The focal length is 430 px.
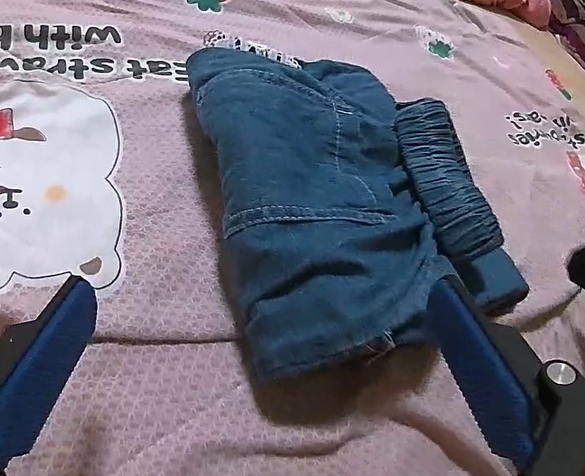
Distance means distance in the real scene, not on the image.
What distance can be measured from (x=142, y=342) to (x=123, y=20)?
25.3 centimetres

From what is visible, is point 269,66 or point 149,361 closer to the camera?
point 149,361

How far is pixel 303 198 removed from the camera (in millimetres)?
180

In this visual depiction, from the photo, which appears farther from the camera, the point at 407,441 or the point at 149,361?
the point at 407,441

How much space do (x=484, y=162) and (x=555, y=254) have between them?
0.108 m

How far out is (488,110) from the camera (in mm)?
440

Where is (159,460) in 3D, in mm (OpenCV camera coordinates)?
(-46, 85, 140)

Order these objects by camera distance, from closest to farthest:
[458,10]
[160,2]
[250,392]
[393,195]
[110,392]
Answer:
1. [110,392]
2. [250,392]
3. [393,195]
4. [160,2]
5. [458,10]

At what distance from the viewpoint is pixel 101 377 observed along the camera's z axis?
0.150 meters

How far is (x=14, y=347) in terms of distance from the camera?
0.257ft

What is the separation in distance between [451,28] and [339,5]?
0.219m

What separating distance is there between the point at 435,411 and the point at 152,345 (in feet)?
0.440

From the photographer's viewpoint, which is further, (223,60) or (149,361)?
(223,60)

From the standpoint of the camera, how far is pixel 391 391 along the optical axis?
192 millimetres

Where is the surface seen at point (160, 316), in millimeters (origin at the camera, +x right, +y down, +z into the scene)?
(-54, 34, 171)

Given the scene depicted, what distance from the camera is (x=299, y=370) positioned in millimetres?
152

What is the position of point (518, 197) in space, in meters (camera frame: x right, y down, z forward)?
(0.199, -0.028, 0.343)

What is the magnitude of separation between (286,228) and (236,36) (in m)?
0.235

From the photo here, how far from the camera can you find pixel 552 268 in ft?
0.959

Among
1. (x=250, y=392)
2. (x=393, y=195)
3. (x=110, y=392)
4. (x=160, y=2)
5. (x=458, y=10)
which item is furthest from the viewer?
(x=458, y=10)

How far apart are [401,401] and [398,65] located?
13.51 inches

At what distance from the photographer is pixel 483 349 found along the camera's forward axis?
0.300ft

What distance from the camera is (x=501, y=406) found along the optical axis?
0.265 ft
